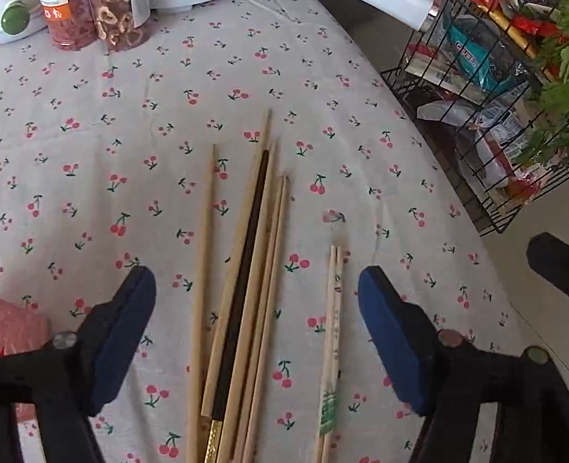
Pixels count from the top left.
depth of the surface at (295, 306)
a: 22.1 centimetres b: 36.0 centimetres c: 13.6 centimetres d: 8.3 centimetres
a

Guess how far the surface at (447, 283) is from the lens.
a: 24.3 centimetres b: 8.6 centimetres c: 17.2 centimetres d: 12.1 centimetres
a

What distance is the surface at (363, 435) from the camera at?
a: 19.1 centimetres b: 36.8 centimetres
a

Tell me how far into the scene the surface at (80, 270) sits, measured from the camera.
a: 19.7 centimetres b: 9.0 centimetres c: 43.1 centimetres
a

